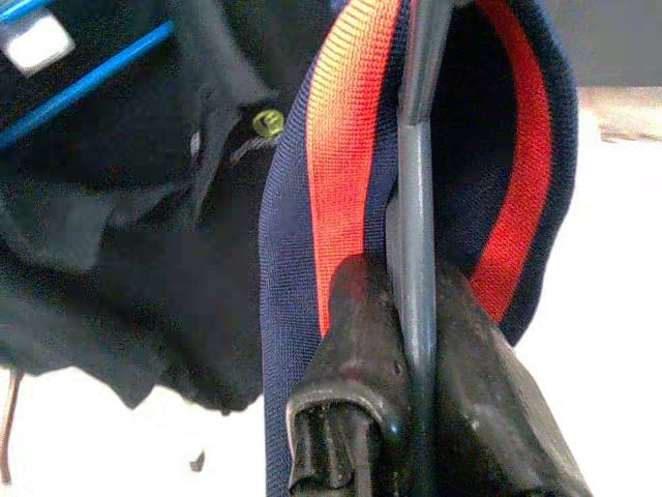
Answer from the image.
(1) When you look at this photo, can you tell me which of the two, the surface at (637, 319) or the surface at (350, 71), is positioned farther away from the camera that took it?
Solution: surface at (637, 319)
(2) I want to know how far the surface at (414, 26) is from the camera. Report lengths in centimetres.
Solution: 6.2
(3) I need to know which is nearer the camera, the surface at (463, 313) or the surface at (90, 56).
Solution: surface at (463, 313)
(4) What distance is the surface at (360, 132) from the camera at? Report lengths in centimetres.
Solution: 8.3
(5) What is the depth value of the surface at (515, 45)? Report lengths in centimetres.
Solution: 7.6
